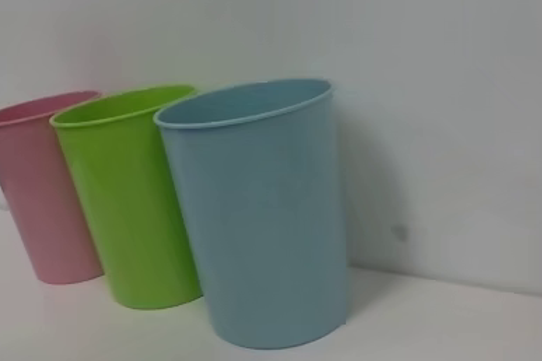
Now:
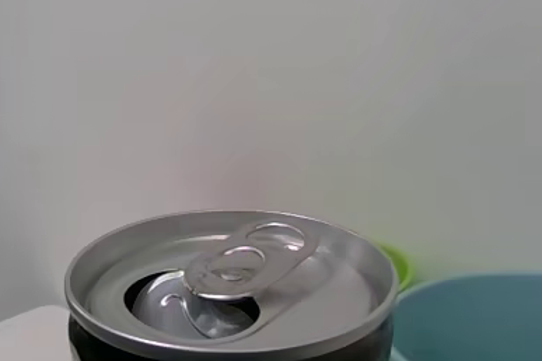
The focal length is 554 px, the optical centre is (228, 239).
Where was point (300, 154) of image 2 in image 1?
[128, 29]
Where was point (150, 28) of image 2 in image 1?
out of view
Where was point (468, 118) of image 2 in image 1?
out of view
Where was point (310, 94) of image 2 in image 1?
out of view
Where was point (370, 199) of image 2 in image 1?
[177, 55]
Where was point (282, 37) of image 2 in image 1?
out of view
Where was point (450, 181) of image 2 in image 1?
[221, 31]
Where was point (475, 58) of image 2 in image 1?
out of view
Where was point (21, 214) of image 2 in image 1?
out of view
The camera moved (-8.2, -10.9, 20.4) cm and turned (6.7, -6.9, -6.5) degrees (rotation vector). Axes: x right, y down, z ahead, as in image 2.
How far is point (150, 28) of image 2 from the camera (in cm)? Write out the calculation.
In image 1: out of view, so can't triangulate
Estimated depth ≈ 61.2 cm
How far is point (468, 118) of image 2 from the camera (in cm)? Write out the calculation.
In image 1: out of view, so can't triangulate
Estimated depth ≈ 39.9 cm
